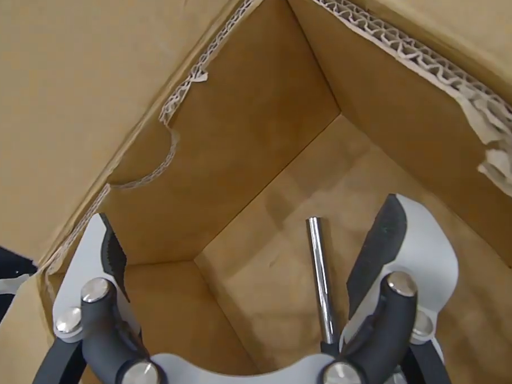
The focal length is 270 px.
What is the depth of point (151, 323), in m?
0.21
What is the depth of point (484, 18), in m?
0.08
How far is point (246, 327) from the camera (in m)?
0.26
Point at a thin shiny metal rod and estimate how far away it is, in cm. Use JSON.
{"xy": [326, 312], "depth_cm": 22.2}
